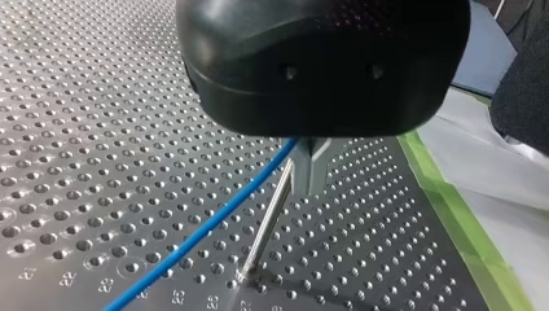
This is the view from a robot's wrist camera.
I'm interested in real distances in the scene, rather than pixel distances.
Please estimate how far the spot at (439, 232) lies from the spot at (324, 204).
11.5 cm.
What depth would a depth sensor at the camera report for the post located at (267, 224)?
22.9 cm.
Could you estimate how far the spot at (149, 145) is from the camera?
33.3 cm.
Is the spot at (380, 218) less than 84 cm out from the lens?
Yes.
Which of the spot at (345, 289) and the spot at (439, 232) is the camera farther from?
The spot at (439, 232).
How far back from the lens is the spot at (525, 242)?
40.7 cm.
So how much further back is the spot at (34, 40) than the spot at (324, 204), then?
6.7 cm.
